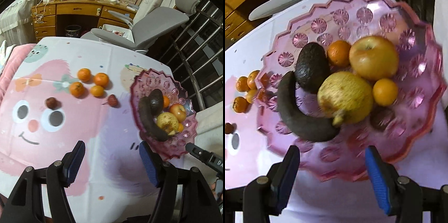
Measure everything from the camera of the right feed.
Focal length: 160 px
The width of the pear at (345, 94) is 0.069 m.
